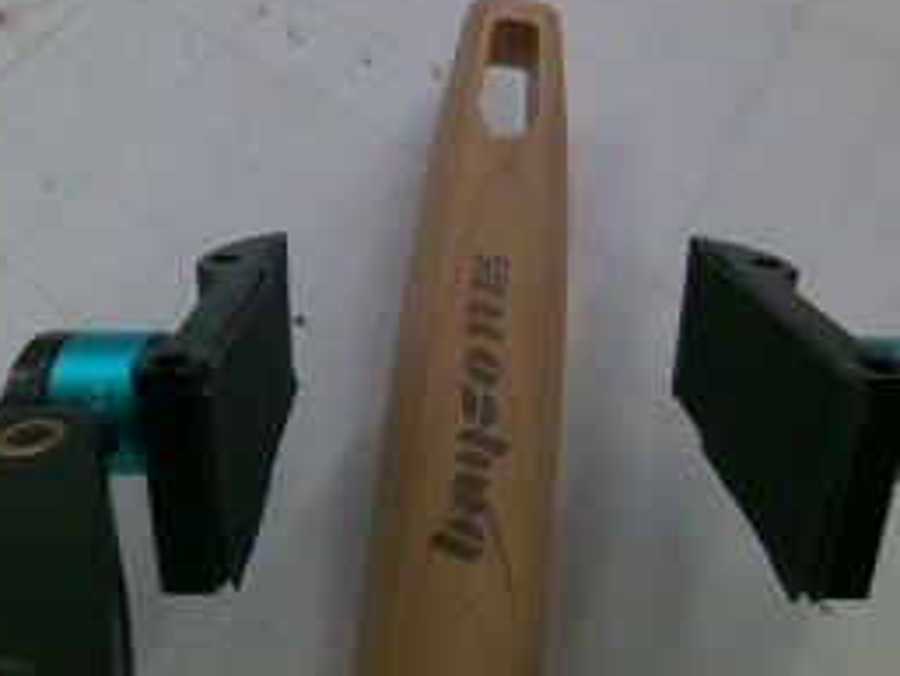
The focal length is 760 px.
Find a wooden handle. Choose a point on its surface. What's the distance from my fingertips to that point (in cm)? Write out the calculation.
Where the fingertips would meet: pixel (483, 297), depth ≈ 11.2 cm
Wooden handle: pixel (460, 513), depth ≈ 9.2 cm
Ahead = object depth − fingertip depth = 9.2 − 11.2 = -2.0 cm
Right of the fingertips ≈ -0.5 cm
Down from the fingertips ≈ 2.5 cm
Distance = √(ahead² + right² + down²) = √((-2.0)² + (-0.5)² + 2.5²) = 3.2 cm
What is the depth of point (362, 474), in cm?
11.2
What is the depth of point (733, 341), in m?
0.085
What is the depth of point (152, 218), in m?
0.132
